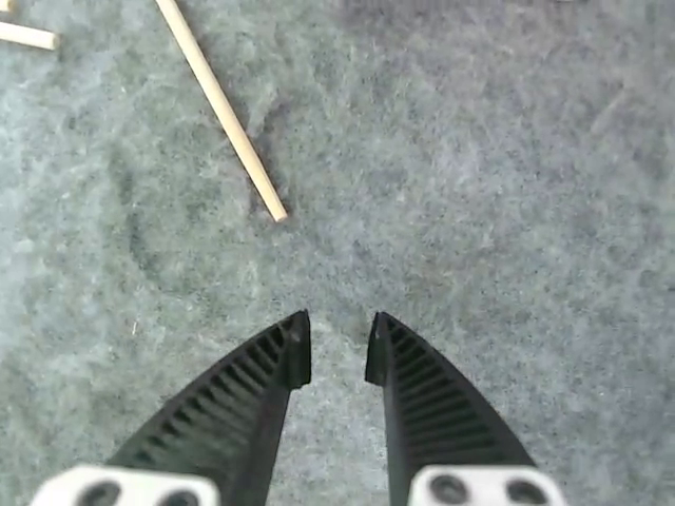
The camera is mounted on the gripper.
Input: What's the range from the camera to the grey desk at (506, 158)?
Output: 16.7 cm
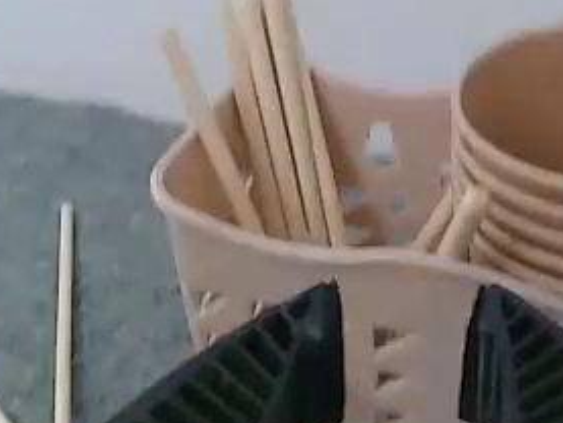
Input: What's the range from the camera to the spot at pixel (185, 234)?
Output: 22.4 cm
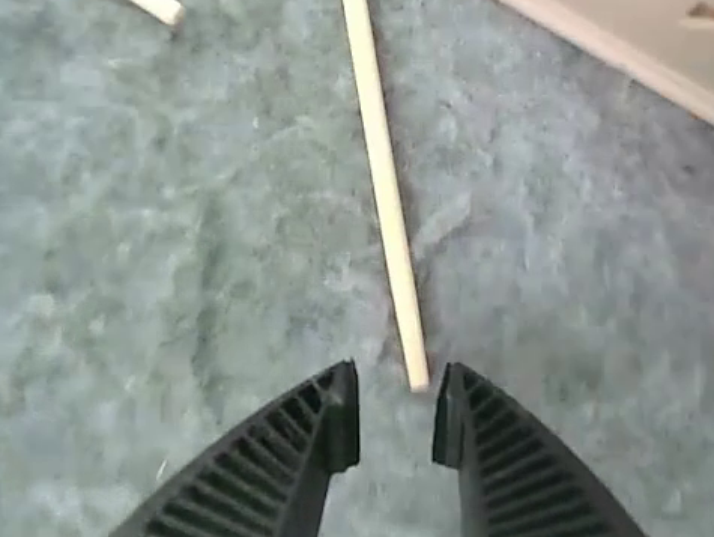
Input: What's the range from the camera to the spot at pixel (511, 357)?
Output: 16.9 cm
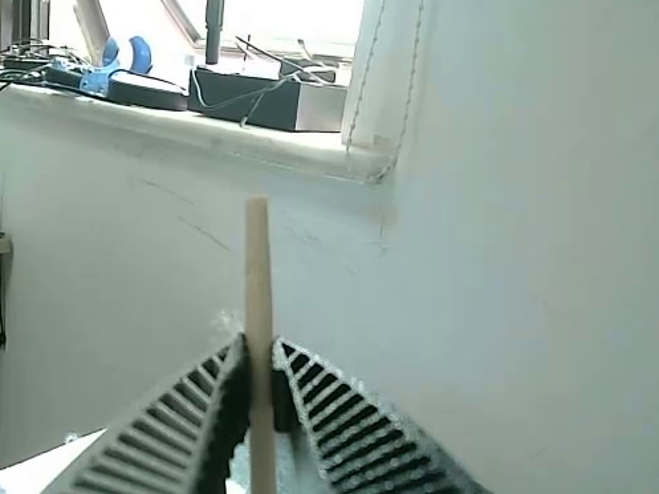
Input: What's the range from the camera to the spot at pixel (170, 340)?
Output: 78.8 cm
